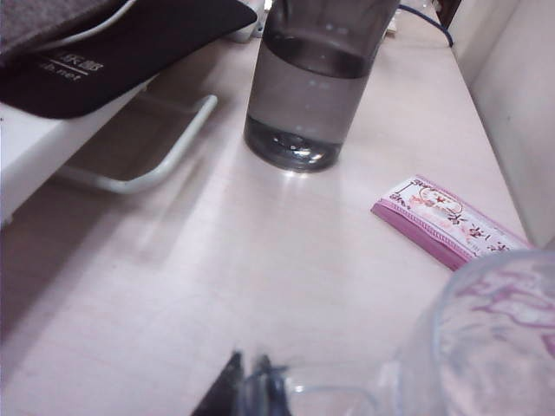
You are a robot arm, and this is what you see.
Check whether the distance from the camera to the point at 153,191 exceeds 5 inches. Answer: Yep
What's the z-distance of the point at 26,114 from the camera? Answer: Somewhere near 5.7 inches.
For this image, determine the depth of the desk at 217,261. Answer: Depth: 7.5 inches.
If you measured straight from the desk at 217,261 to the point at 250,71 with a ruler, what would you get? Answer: Looks like 8.8 inches.
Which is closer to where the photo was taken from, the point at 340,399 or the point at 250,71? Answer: The point at 340,399 is nearer the lens.
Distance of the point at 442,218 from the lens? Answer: It's 9.6 inches away.
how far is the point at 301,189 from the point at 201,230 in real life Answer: I get 2.9 inches.
